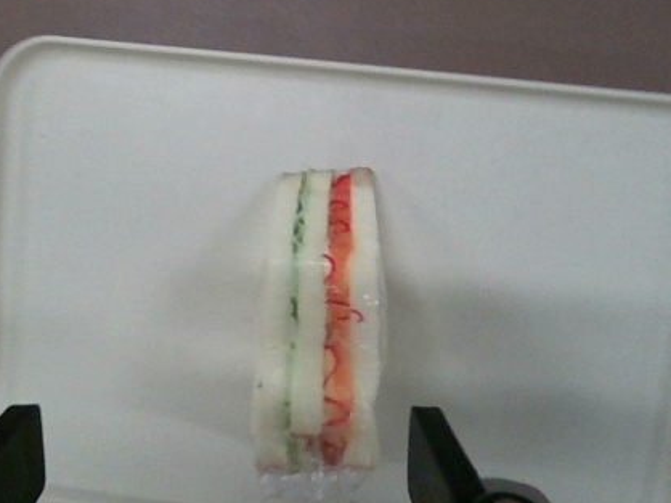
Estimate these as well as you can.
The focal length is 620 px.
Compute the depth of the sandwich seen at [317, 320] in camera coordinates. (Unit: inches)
Around 10.5 inches.
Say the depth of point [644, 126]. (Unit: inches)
Around 12.3 inches.
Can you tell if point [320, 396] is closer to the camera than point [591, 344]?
Yes.
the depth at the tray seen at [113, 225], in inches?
Around 12.6 inches.
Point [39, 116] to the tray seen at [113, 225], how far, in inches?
Around 2.7 inches.
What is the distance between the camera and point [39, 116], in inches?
Around 12.2 inches.
